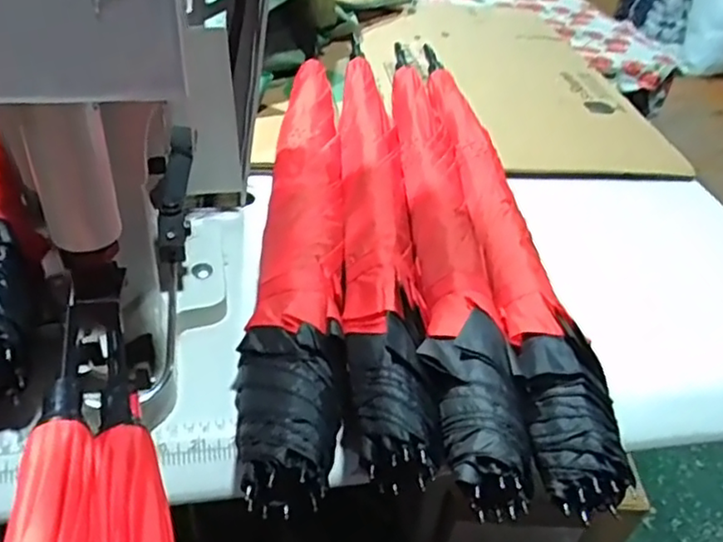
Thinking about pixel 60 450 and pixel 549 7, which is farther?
pixel 549 7

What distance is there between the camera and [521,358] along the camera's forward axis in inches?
17.48

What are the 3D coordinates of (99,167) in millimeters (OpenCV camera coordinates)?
(-129, -51, 319)

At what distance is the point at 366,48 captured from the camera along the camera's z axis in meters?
0.931

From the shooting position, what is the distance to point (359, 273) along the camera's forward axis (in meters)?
0.489

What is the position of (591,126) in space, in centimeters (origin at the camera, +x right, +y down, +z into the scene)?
(29.4, -18.5, 82.8)

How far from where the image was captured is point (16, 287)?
1.341 ft

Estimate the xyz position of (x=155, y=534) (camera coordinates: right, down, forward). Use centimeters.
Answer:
(-9.7, 12.5, 30.5)

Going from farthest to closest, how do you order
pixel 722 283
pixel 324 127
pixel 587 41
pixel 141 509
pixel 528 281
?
pixel 587 41 → pixel 722 283 → pixel 324 127 → pixel 528 281 → pixel 141 509

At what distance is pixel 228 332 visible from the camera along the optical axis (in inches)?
19.51

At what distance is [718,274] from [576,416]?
0.477m

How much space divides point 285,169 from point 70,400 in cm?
29.9

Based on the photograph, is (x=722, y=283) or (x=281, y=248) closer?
(x=281, y=248)

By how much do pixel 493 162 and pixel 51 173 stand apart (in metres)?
0.404

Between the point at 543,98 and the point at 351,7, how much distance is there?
31.3 cm

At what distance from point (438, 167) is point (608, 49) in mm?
615

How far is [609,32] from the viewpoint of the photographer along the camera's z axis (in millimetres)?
1078

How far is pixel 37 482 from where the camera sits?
0.306 m

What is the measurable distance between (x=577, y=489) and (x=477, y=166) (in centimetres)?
32.4

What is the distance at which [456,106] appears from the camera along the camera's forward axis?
709 mm

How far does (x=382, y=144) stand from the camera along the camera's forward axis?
2.014ft

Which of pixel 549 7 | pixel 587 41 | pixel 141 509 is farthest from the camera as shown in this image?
pixel 549 7

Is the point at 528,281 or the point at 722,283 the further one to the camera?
the point at 722,283
